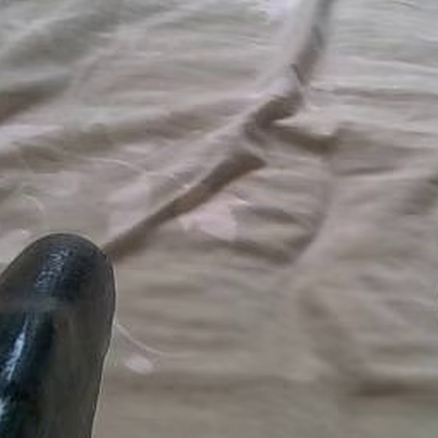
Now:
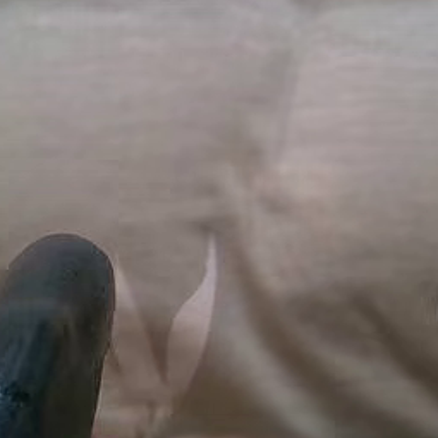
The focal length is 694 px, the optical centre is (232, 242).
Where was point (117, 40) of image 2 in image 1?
[199, 434]
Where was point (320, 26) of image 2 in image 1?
[359, 432]
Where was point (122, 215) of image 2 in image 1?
out of view
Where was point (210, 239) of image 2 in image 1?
out of view
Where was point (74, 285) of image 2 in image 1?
on the gripper
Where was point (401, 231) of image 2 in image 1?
out of view
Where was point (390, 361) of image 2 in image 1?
out of view
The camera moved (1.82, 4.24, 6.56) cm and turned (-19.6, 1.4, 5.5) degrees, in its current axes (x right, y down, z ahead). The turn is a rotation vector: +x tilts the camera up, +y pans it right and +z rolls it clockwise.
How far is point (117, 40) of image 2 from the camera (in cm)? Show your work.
Same point in image 1: (199, 434)
Lens distortion: small
With the camera's turn undone = (199, 434) rotated by (19.6, -1.4, -5.5) degrees = (190, 195)
Parallax in y = 195 - 40 = 155 px
Pixels from centre = 195 - 242 = -47 px
Depth = (focal length * move down - pixels from centre * move ahead) / parallax = (694 * 4.24 - (-47) * 6.56) / 155 = (2942.56 - (-308.32)) / 155 = 3250.88 / 155 = 21.0 cm
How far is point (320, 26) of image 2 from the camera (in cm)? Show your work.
Same point in image 1: (359, 432)
Lens distortion: small
With the camera's turn undone = (359, 432) rotated by (19.6, -1.4, -5.5) degrees = (344, 178)
Parallax in y = 178 - 26 = 152 px
Pixels from centre = 178 - 242 = -64 px
Depth = (focal length * move down - pixels from centre * move ahead) / parallax = (694 * 4.24 - (-64) * 6.56) / 152 = (2942.56 - (-419.84)) / 152 = 3362.4 / 152 = 22.1 cm
